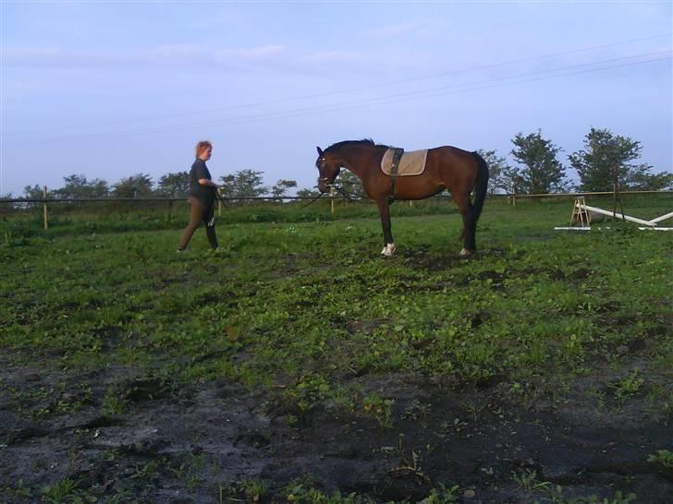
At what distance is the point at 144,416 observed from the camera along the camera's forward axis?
3.76 m

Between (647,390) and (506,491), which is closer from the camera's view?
(506,491)

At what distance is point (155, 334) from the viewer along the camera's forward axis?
17.8 ft

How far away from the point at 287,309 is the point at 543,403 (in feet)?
9.68

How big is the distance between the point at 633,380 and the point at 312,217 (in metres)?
19.3

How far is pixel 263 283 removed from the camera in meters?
7.41

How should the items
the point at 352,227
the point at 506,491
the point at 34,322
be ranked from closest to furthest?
the point at 506,491
the point at 34,322
the point at 352,227

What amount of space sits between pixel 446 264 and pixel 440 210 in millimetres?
19122

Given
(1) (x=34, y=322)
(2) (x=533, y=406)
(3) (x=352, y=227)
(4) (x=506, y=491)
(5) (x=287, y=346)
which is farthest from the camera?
(3) (x=352, y=227)

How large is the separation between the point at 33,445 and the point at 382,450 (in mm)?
1820

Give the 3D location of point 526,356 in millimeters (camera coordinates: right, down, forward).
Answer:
(1282, 708, 4340)

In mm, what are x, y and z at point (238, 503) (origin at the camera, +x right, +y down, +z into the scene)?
(-420, 1075, 2744)

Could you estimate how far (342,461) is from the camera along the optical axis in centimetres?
314

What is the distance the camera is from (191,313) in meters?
6.19

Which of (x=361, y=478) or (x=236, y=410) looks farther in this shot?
(x=236, y=410)

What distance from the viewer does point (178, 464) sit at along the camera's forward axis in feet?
10.3

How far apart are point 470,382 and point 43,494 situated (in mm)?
2465

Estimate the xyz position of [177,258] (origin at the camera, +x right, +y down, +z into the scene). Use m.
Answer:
(-2.32, 0.09, 9.41)

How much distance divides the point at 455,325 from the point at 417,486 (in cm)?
244

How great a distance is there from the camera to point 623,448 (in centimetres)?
316

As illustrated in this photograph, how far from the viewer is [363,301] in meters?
6.34

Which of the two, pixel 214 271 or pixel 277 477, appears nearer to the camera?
pixel 277 477

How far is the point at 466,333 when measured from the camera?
16.3 ft
